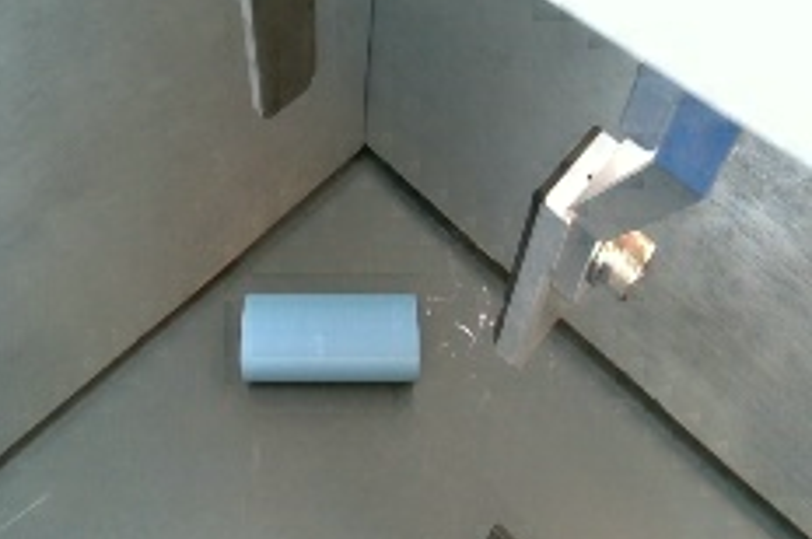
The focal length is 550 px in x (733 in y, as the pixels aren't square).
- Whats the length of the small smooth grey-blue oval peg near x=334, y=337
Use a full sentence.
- Taking its longest dimension, the small smooth grey-blue oval peg near x=334, y=337 measures about 10.0 cm.
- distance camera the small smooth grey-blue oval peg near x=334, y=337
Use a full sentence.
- Along the camera's viewing axis, the small smooth grey-blue oval peg near x=334, y=337 is 30.7 cm out.
